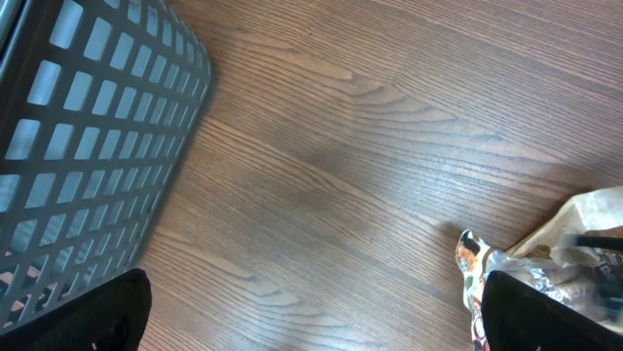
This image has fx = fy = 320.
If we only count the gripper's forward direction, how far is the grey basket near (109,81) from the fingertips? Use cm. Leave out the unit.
17.4
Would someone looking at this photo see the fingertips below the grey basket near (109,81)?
yes
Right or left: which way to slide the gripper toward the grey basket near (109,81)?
left
